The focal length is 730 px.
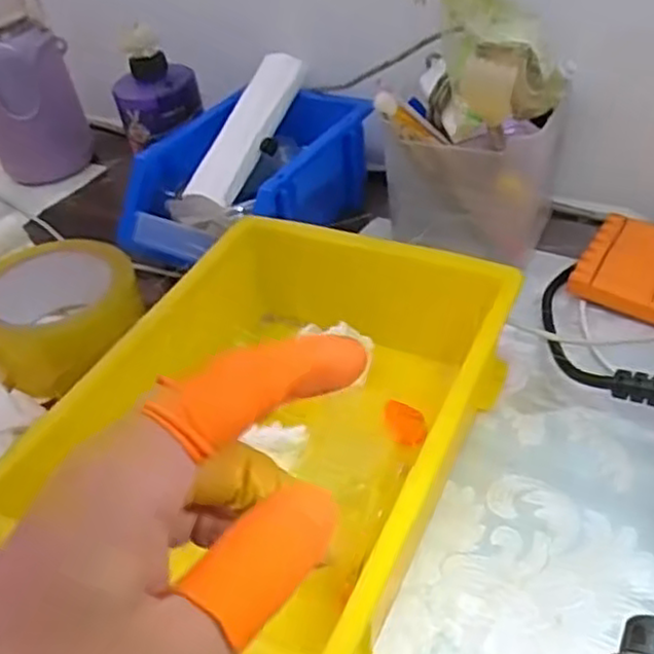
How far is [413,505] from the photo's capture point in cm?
28.7

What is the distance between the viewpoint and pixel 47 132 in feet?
2.137

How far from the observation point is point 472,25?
0.431 m

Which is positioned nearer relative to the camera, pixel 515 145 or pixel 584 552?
pixel 584 552

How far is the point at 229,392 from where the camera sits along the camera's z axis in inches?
6.65

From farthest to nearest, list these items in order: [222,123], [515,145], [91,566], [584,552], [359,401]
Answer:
[222,123], [515,145], [359,401], [584,552], [91,566]

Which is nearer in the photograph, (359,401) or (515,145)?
(359,401)

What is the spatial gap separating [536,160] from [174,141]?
26.0 cm

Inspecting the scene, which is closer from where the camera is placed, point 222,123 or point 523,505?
point 523,505

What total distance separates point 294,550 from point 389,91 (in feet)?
1.078

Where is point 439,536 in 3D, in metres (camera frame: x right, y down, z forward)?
(0.054, 0.101, 0.353)

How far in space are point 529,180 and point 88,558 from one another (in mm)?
383

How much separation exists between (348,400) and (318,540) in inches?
8.69

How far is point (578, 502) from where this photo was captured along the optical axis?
363mm

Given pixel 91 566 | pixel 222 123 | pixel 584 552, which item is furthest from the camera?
pixel 222 123

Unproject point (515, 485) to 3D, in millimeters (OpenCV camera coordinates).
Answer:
(95, 80, 371)

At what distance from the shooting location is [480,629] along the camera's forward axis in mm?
322

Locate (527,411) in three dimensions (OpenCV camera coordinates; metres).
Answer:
(0.111, 0.047, 0.408)

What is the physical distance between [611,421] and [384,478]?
5.91 inches

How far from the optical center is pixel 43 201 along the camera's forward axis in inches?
25.91

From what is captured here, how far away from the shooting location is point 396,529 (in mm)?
279

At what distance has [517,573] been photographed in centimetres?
33.9

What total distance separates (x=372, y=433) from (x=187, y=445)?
0.723 ft
